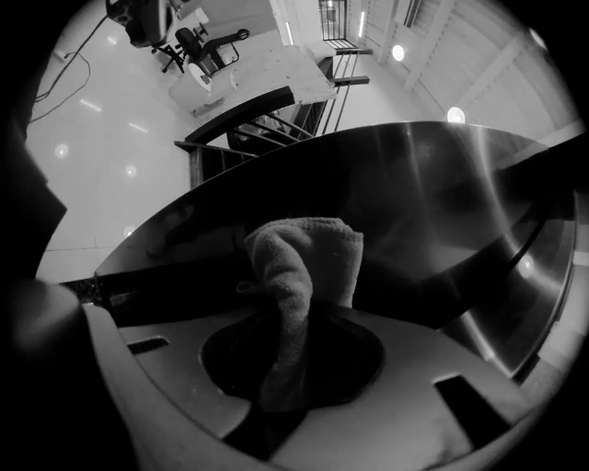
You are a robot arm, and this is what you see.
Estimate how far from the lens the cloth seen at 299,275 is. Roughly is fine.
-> 4 inches
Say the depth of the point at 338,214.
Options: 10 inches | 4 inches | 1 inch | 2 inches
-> 4 inches
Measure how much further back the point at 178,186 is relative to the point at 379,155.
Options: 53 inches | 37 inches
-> 37 inches
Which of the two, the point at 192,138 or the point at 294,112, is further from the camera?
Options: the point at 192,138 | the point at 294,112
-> the point at 294,112
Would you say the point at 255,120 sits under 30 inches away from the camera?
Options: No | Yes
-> No
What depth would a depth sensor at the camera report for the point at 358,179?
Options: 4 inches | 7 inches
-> 4 inches
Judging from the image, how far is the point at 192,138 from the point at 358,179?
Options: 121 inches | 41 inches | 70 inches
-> 70 inches
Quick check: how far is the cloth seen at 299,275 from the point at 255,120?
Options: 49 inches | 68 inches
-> 68 inches
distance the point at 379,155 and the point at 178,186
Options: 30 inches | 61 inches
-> 61 inches
